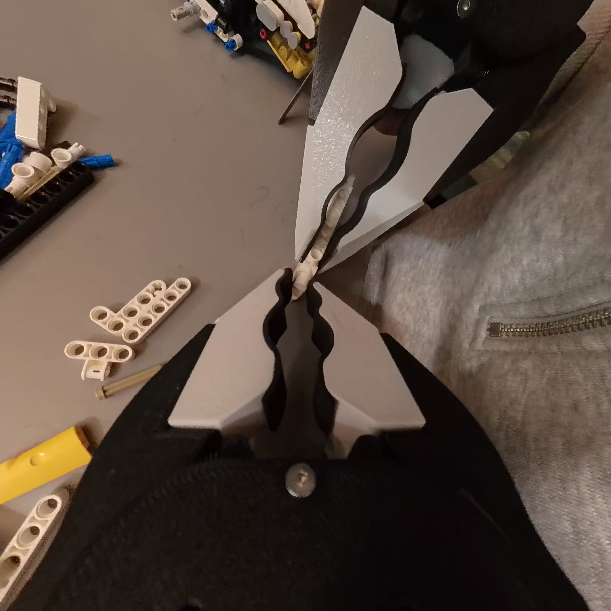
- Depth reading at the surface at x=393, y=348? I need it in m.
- 0.087 metres.
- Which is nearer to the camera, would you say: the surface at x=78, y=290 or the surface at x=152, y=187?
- The surface at x=78, y=290.
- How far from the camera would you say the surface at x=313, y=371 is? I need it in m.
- 0.154 metres.
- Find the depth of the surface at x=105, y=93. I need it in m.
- 0.150 metres.
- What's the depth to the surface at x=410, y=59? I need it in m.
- 0.117 metres.
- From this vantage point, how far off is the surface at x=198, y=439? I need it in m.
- 0.060 metres.
